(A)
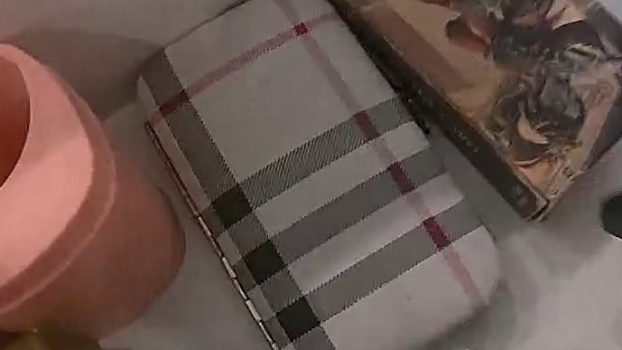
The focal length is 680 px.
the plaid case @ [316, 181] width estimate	5.9 centimetres
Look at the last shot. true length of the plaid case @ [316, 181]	9.9 centimetres
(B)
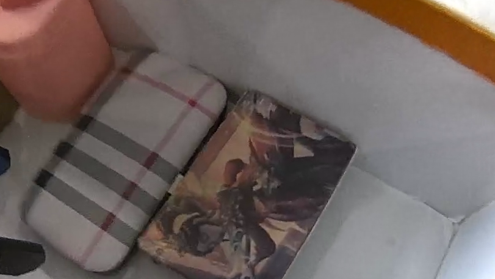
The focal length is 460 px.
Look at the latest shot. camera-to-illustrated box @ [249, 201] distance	18.9 centimetres
